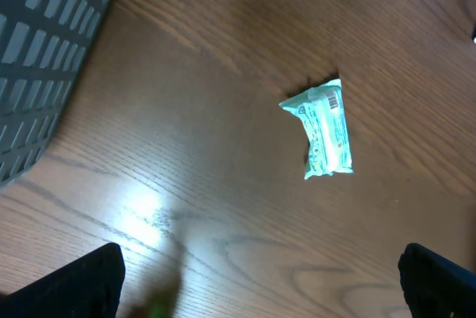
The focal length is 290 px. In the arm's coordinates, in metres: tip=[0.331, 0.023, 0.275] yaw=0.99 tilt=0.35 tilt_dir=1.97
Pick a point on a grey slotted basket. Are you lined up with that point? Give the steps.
Grey slotted basket: pixel (34, 34)
Going straight down, the gripper lands at: (214, 148)
Gap right in the image: about -0.126 m
Gap up in the image: about 0.099 m
Image right, in the arm's axes = (cos(yaw), sin(yaw)) = (cos(0.99), sin(0.99)) = (0.549, 0.836)
Image up, in the arm's axes = (-sin(yaw), cos(yaw)) = (-0.836, 0.549)
Move = gap right * image right + gap up * image up = -0.126 * (0.549, 0.836) + 0.099 * (-0.836, 0.549) = (-0.152, -0.051) m
Goal = tip + move = (0.331, 0.023) + (-0.152, -0.051) = (0.179, -0.028) m
Length of the move = sqrt((-0.152)^2 + (-0.051)^2) = 0.160 m
Lined up (within 0.02 m)? 0.160 >= 0.02, so no
